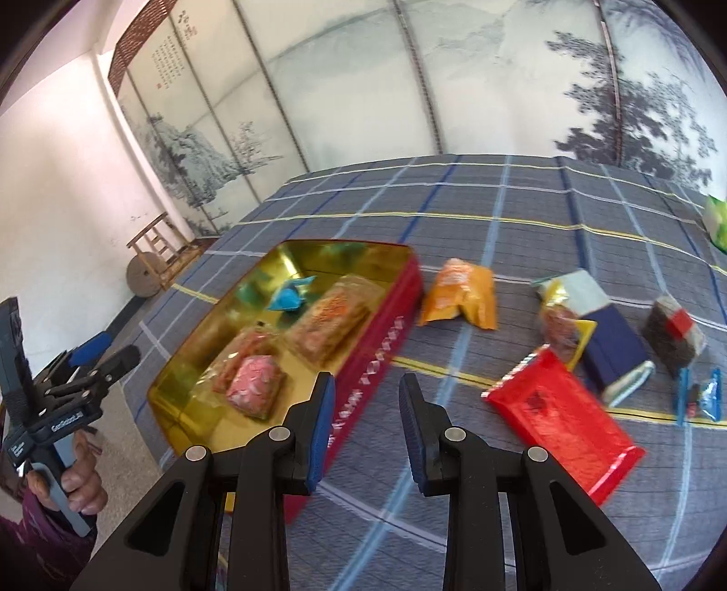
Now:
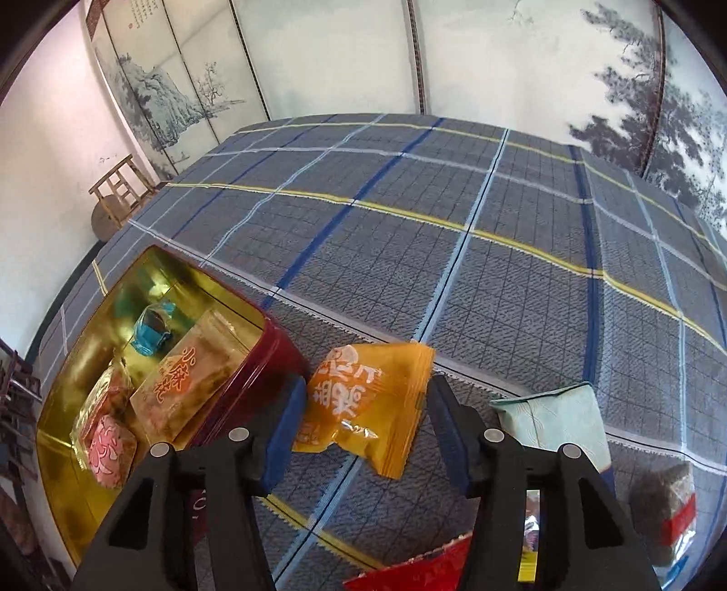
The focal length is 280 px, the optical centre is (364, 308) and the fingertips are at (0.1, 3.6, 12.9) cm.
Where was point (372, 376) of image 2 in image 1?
[470, 268]
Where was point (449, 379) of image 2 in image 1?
[506, 283]
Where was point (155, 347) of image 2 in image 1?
[297, 304]
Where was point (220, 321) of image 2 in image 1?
[355, 278]
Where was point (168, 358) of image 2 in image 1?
[318, 302]
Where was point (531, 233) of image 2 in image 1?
[534, 214]
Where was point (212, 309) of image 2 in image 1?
[344, 276]
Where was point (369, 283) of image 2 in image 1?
[446, 250]
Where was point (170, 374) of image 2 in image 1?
[325, 308]
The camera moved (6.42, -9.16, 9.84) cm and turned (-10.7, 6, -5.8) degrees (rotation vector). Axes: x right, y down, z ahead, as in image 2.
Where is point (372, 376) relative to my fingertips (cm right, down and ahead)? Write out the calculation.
Same point in image 1: (470, 268)
Lens distortion: small
With the camera's turn undone = (470, 268) rotated by (10.7, -6, 5.8) degrees = (447, 225)
Disparity in y = 225 − 376 = -151 px
Pixels from centre = 225 − 308 = -83 px
Depth = (focal length × move down − pixels from centre × move ahead) / disparity = (280 × (-9.16) − (-83) × 9.84) / (-151) = (-2564.8 − (-816.72)) / (-151) = -1748.08 / (-151) = 11.6 cm
Right of the camera = (x − centre x) × depth / focal length = (372 − 364) × 11.6 / 280 = 0.3 cm
Down from the camera = (y − centre y) × depth / focal length = (376 − 308) × 11.6 / 280 = 2.8 cm
From the fingertips = (right, down, depth) − fingertips = (0.3, 2.8, 11.6) − (0.1, 3.6, 12.9) = (0.2, -0.8, -1.3) cm
Between the fingers? maybe
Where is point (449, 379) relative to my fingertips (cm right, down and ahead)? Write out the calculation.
Same point in image 1: (506, 283)
Lens distortion: small
With the camera's turn undone = (506, 283) rotated by (10.7, -6, 5.8) degrees = (479, 244)
Disparity in y = 244 − 379 = -135 px
Pixels from centre = 244 − 308 = -64 px
Depth = (focal length × move down − pixels from centre × move ahead) / disparity = (280 × (-9.16) − (-64) × 9.84) / (-135) = (-2564.8 − (-629.76)) / (-135) = -1935.04 / (-135) = 14.3 cm
Right of the camera ≈ 4.6 cm
Down from the camera ≈ 3.9 cm
From the fingertips = (right, down, depth) − fingertips = (4.6, 3.9, 14.3) − (0.1, 3.6, 12.9) = (4.5, 0.3, 1.4) cm
Between the fingers? maybe
